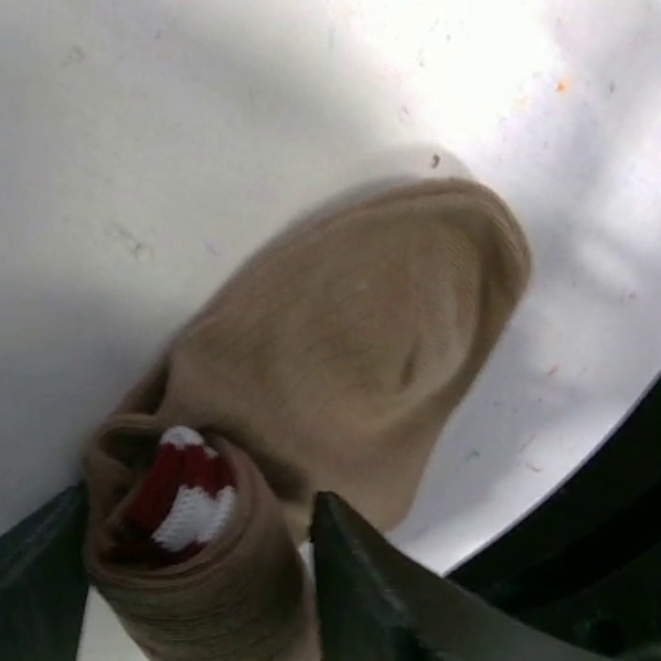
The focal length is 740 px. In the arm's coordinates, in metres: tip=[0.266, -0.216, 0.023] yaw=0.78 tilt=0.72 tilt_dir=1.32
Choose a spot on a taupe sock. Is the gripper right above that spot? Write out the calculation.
Taupe sock: pixel (328, 366)
Spot straight below the gripper: (201, 504)
Offset right in the image ≈ 0.039 m
Offset up in the image ≈ 0.018 m
Image right, in the arm's axes = (cos(yaw), sin(yaw)) = (cos(0.78), sin(0.78)) = (0.711, 0.703)
Image up, in the arm's axes = (-sin(yaw), cos(yaw)) = (-0.703, 0.711)
Move = offset right × image right + offset up × image up = 0.039 × (0.711, 0.703) + 0.018 × (-0.703, 0.711) = (0.015, 0.040) m
Target = tip + move = (0.266, -0.216) + (0.015, 0.040) = (0.281, -0.176) m
Distance to move = √(0.015² + 0.040²) = 0.043 m
Lined up (within 0.02 m)? 0.043 ≥ 0.02, so no
